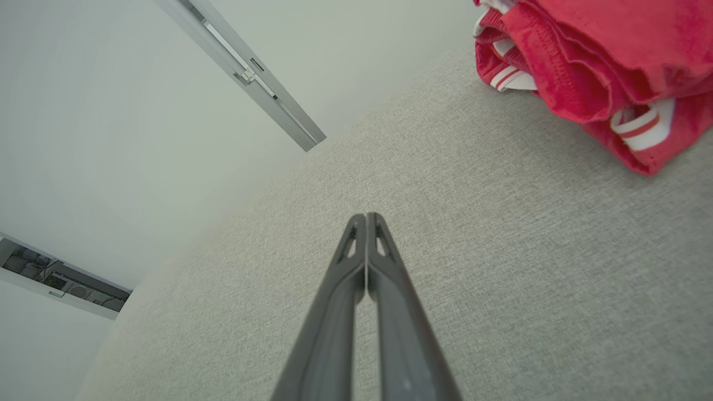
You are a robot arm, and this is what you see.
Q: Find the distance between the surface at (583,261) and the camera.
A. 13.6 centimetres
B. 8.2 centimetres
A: A. 13.6 centimetres
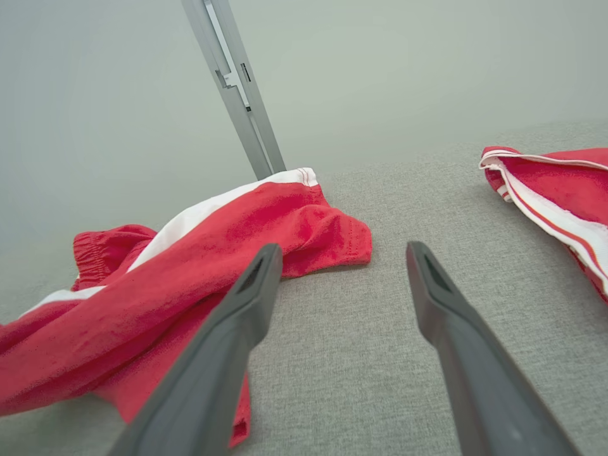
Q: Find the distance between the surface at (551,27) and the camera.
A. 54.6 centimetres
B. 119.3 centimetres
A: A. 54.6 centimetres
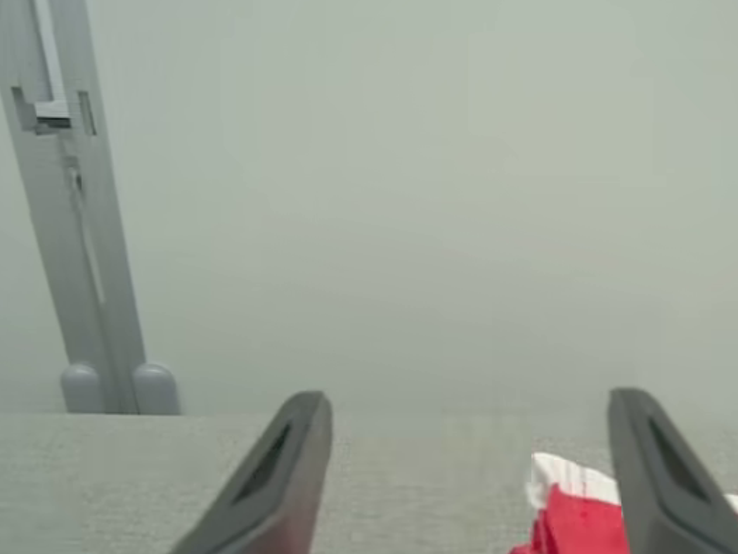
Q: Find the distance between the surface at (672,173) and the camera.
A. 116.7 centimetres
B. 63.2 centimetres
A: B. 63.2 centimetres
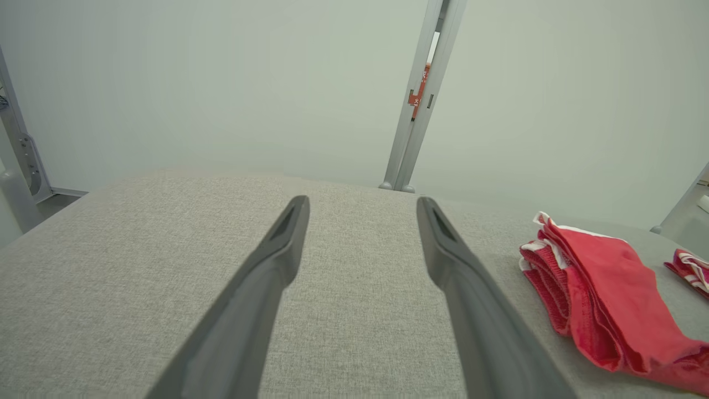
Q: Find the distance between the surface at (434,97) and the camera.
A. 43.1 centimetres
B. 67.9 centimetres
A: B. 67.9 centimetres
